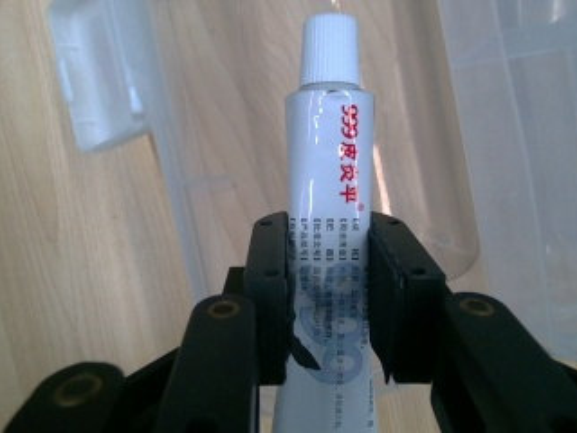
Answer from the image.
Compute the depth of the tube at pixel (330, 163) in camera coordinates. Report lengths in cm. Answer in JSON.
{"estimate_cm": 8.8}
Quick one: depth of pixel (574, 316) (cm)? Answer in JSON.
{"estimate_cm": 28.1}
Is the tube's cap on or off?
On
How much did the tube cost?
I can't tell the tube's price from this photo.
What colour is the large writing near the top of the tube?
Red
What's the distance to pixel (311, 239) from the camera position (cm)? Answer in JSON.
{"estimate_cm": 9.0}
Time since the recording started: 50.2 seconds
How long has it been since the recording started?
50.2 seconds
